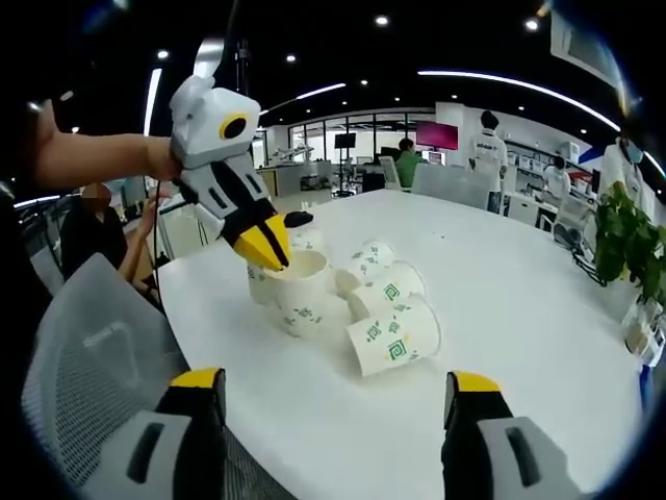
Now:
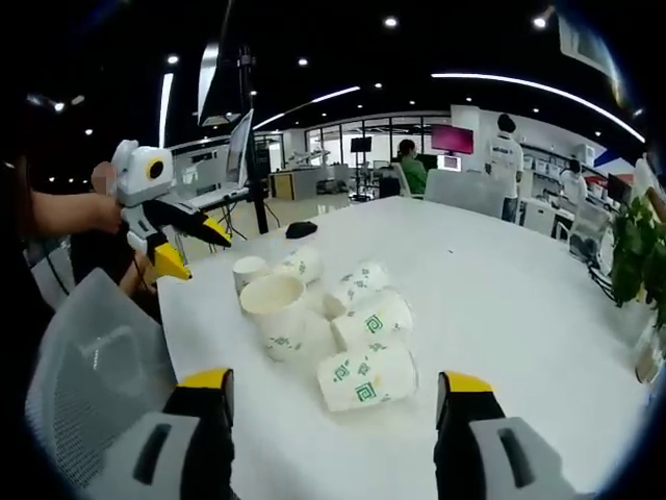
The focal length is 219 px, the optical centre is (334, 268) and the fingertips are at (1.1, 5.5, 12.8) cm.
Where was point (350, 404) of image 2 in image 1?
[382, 364]
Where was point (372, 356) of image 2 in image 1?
[399, 316]
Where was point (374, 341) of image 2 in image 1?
[397, 304]
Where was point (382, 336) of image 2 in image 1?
[403, 300]
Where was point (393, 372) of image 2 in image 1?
[420, 329]
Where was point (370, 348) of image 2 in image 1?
[396, 309]
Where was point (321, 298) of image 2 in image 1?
[334, 275]
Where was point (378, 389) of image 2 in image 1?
[407, 346]
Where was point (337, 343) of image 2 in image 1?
[354, 314]
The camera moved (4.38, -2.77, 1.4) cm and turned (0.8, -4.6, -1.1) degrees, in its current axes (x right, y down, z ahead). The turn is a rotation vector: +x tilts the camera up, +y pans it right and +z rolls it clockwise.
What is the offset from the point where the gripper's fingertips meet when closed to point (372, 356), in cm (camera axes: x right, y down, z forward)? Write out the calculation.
Same point in image 1: (399, 316)
Lens distortion: small
Corrected for the turn = (399, 316) rotated by (-0.8, 4.6, 1.1) degrees = (418, 322)
Shift in x = 418 − 372 = 46 px
Pixels from centre = 418 − 334 = 84 px
Depth = (focal length × move right − pixels from centre × move ahead) / shift = (219 × 4.38 − 84 × 1.4) / 46 = (959.22 − 117.6) / 46 = 841.62 / 46 = 18.3 cm
Right of the camera ≈ 3.4 cm
Down from the camera ≈ 7.8 cm
Offset = (right, down, depth) − fingertips = (3.4, 7.8, 18.3) − (1.1, 5.5, 12.8) = (2.3, 2.3, 5.5) cm
Would the fingertips close on that exact spot? no
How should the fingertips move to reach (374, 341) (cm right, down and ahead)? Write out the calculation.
Same point in image 1: (397, 304)
Lens distortion: small
Corrected for the turn = (397, 304) rotated by (-0.8, 4.6, 1.1) degrees = (416, 310)
Shift in x = 416 − 374 = 42 px
Pixels from centre = 416 − 334 = 82 px
Depth = (focal length × move right − pixels from centre × move ahead) / shift = (219 × 4.38 − 82 × 1.4) / 42 = (959.22 − 114.8) / 42 = 844.42 / 42 = 20.1 cm
Right of the camera ≈ 3.9 cm
Down from the camera ≈ 7.0 cm
Offset = (right, down, depth) − fingertips = (3.9, 7.0, 20.1) − (1.1, 5.5, 12.8) = (2.8, 1.5, 7.3) cm
Would the fingertips close on that exact spot? no
